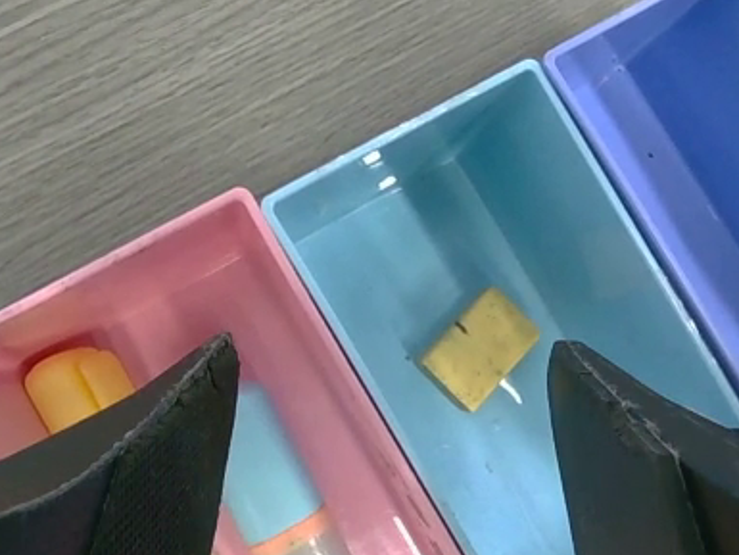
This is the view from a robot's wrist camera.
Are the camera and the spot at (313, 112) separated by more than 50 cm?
No

